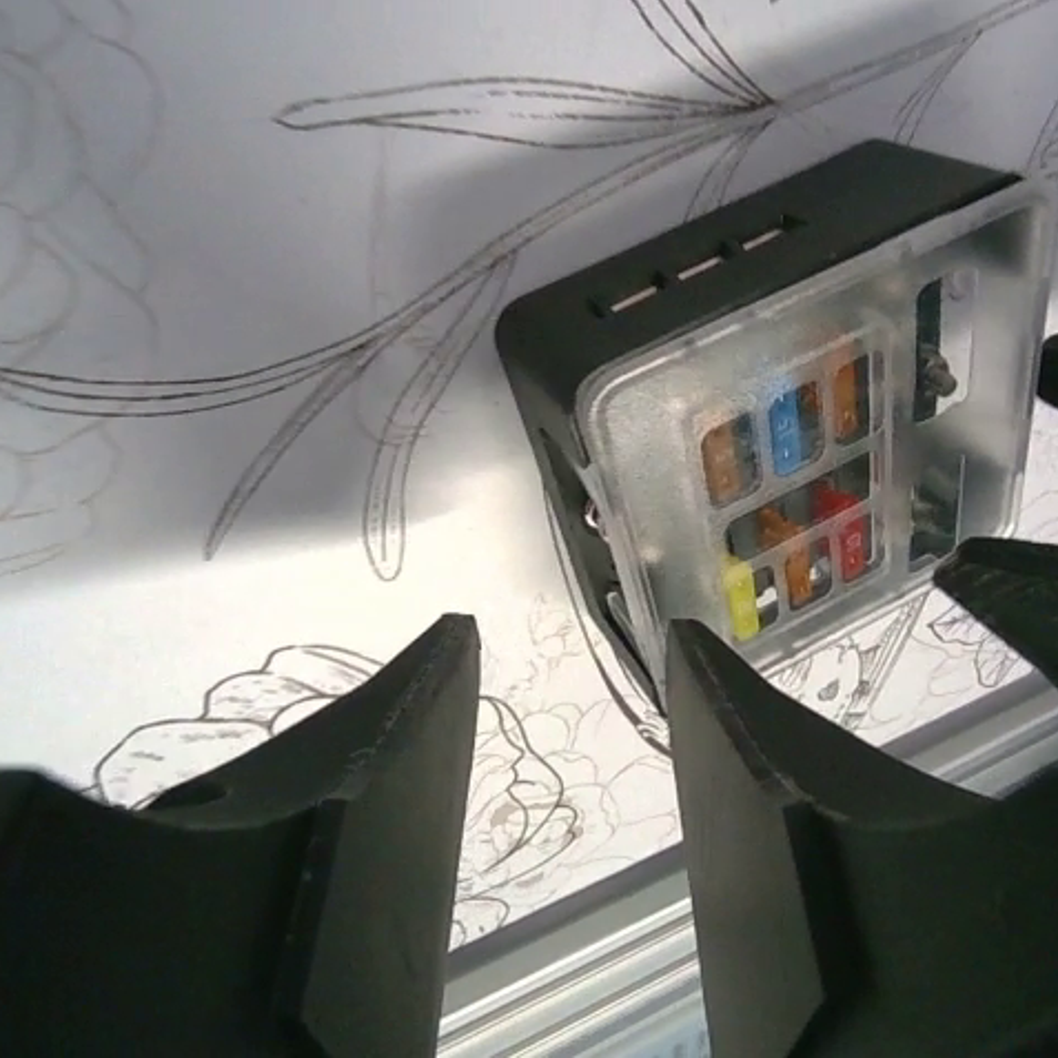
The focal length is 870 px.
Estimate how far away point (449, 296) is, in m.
0.144
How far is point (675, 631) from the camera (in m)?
0.134
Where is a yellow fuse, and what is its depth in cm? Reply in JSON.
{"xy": [739, 586], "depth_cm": 16.0}
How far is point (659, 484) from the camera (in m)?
0.138
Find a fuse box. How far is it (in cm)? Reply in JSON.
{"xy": [772, 402], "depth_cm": 14.0}
